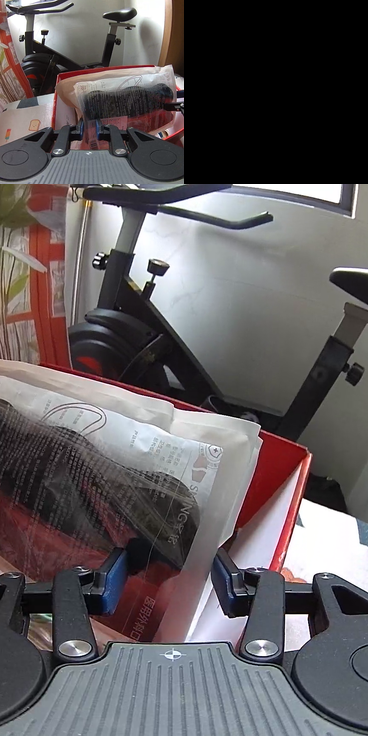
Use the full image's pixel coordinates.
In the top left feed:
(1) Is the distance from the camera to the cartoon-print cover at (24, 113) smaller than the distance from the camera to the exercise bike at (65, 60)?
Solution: yes
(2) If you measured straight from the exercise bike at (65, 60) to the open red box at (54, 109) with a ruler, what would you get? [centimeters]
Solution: ~62.9 cm
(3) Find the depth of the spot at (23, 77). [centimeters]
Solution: ~57.1 cm
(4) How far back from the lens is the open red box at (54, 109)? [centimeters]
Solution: ~17.9 cm
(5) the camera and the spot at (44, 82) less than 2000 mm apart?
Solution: yes
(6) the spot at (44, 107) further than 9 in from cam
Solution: yes
